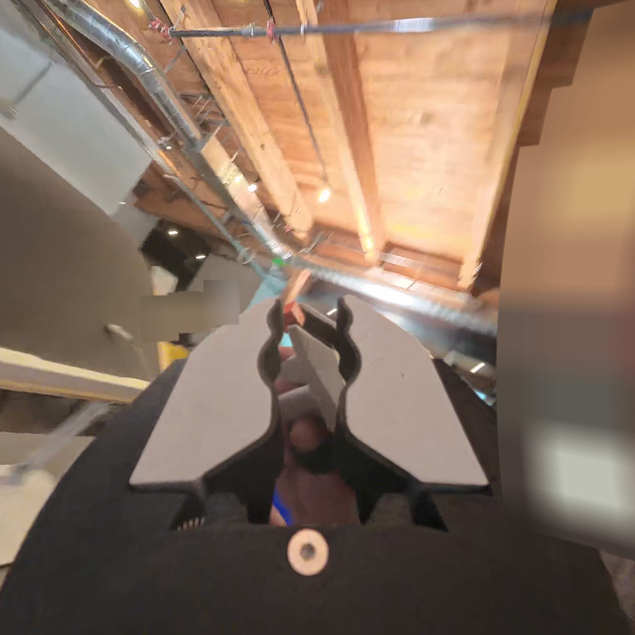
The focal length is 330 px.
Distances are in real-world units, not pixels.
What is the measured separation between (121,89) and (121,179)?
4.312 feet

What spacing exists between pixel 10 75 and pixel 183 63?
164.2cm

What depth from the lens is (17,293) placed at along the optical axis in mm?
303

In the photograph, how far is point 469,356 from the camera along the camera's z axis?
453.0cm

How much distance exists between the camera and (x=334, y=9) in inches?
87.14

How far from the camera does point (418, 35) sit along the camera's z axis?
2281mm

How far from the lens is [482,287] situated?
4140 millimetres

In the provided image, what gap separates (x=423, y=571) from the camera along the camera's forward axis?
46 millimetres

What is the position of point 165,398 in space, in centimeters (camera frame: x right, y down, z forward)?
(-3.7, 2.0, 7.9)

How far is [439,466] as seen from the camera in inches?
2.54

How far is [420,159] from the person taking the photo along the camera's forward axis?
3183 millimetres

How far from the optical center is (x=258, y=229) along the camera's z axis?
14.901 ft

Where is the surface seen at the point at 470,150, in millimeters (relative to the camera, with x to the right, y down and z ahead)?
(1304, -1408, 2844)

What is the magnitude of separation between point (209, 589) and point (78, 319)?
412 millimetres

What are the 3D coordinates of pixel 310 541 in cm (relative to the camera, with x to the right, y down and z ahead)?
(-0.1, 3.5, 5.0)

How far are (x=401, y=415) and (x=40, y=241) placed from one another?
443mm

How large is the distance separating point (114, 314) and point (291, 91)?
11.487 ft

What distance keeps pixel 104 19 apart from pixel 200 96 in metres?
1.21

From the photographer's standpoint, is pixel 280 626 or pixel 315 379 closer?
pixel 280 626

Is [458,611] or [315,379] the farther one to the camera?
[315,379]
